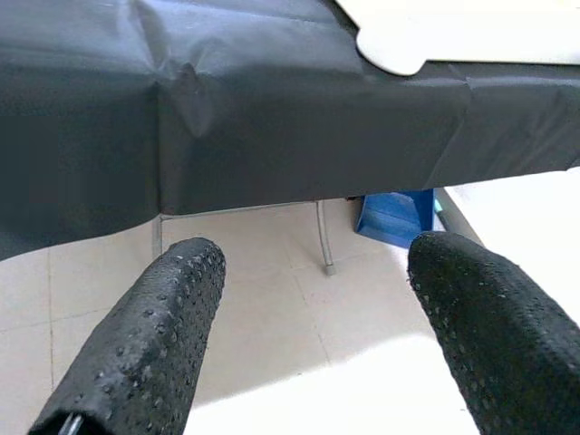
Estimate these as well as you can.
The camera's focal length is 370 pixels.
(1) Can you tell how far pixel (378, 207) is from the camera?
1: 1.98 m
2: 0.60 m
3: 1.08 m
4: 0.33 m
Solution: 3
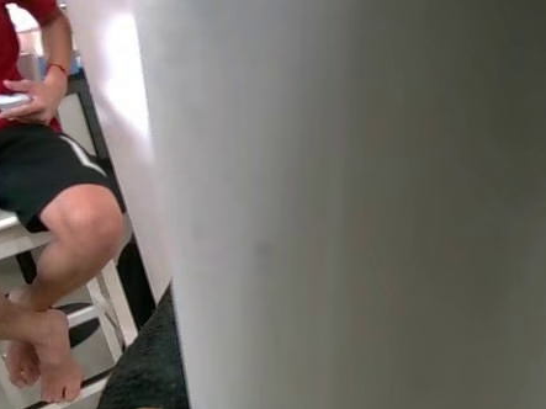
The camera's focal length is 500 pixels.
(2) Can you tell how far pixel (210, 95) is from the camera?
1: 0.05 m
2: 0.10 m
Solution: 1
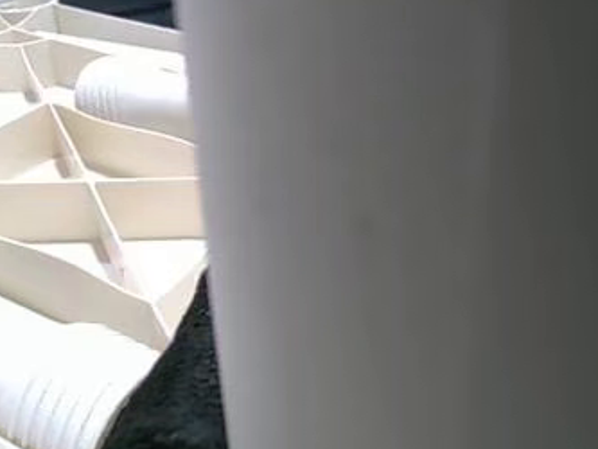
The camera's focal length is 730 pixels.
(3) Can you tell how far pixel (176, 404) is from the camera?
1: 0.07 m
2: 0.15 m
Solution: 1
